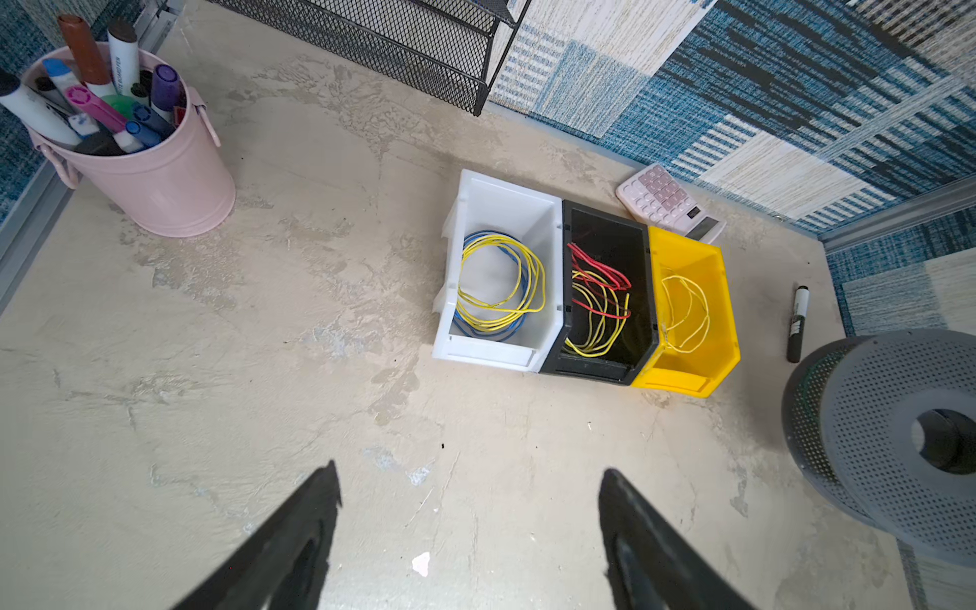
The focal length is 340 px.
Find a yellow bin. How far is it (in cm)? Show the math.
Pixel: (693, 373)
Edges: (683, 393), (700, 242)
Size in the image = √((700 − 683)² + (393 − 242)²) = 152 px
Actual size ≈ 18.2 cm
Depth = focal length × actual size ÷ size in the image = 340 × 18.2 ÷ 152 = 40.7 cm
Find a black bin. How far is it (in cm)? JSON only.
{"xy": [611, 238], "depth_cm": 42.8}
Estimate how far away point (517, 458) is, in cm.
37.0
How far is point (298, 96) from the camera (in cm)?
41.4
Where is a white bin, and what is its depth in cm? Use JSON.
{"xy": [493, 204], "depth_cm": 38.7}
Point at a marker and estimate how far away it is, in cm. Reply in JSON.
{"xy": [801, 301], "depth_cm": 58.4}
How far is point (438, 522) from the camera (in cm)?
32.9
